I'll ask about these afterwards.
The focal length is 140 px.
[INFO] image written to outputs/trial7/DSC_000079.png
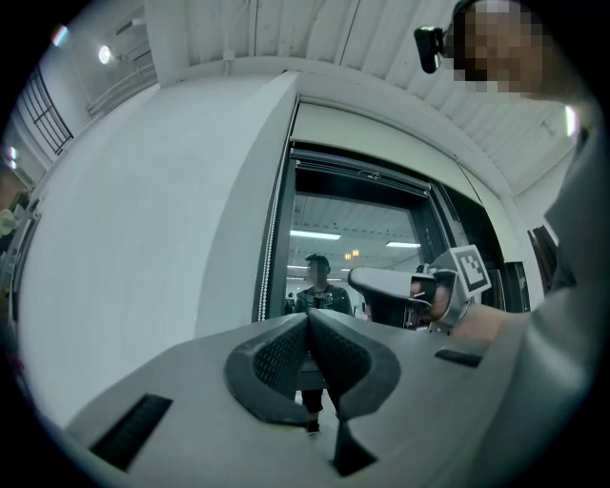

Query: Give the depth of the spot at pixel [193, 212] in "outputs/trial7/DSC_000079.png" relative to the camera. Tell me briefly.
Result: Around 0.132 metres.
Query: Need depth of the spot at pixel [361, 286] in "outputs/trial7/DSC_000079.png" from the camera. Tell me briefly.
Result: The depth is 0.168 metres.
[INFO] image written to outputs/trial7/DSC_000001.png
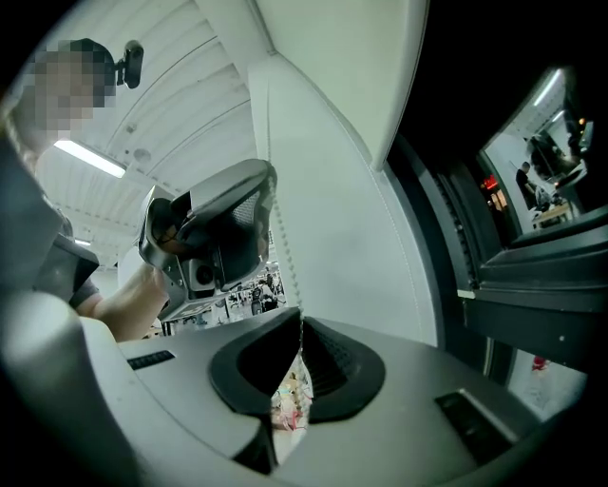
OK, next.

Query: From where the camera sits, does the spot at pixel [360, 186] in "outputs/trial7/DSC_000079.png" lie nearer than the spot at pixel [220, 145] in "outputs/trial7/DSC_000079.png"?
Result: No
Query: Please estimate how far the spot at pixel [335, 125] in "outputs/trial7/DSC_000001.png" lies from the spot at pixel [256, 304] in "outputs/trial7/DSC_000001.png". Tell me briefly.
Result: It's about 4.656 metres.
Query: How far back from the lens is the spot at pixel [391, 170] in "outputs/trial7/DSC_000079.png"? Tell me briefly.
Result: Looks like 0.651 metres.
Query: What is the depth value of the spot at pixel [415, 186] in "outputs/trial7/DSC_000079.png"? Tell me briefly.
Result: I'd estimate 0.670 metres.
